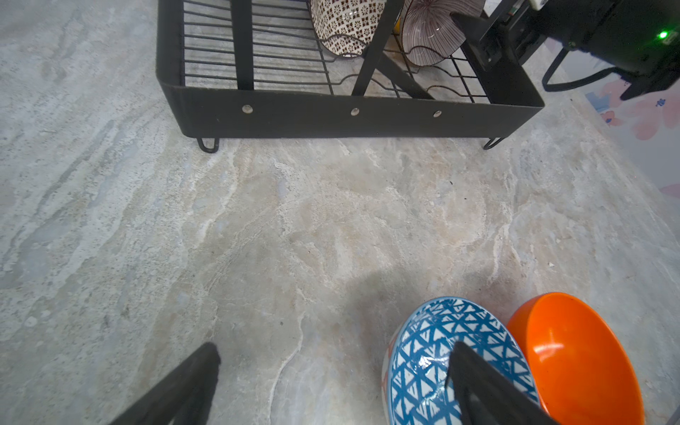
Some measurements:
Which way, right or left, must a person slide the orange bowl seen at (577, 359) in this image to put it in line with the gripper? Left.
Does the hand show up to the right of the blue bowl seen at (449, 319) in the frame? No.
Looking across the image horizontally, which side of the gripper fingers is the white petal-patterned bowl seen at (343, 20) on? Right.
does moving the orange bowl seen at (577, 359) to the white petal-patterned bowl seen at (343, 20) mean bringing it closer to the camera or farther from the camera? Farther.
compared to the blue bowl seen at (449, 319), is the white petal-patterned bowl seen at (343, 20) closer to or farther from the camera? Farther.
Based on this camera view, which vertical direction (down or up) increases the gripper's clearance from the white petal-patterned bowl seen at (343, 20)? Down.
